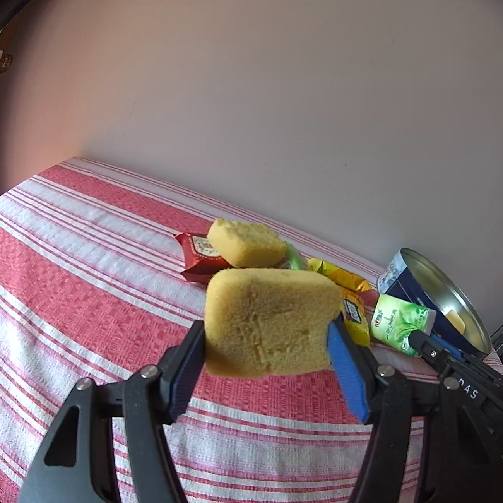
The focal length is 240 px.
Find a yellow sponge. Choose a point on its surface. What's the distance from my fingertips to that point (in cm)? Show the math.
Where the fingertips would meet: pixel (266, 324), depth ≈ 13.1 cm
Yellow sponge: pixel (266, 318), depth ≈ 10.0 cm
Ahead = object depth - fingertip depth = 10.0 - 13.1 = -3.1 cm
Right of the fingertips ≈ 0.0 cm
Down from the fingertips ≈ -1.1 cm
Distance = √(ahead² + right² + down²) = √((-3.1)² + 0.0² + (-1.1)²) = 3.3 cm
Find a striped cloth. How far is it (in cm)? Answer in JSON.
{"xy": [75, 287], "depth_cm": 14.0}
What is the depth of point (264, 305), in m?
0.099
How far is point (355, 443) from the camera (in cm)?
13.5
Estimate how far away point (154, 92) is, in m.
0.266
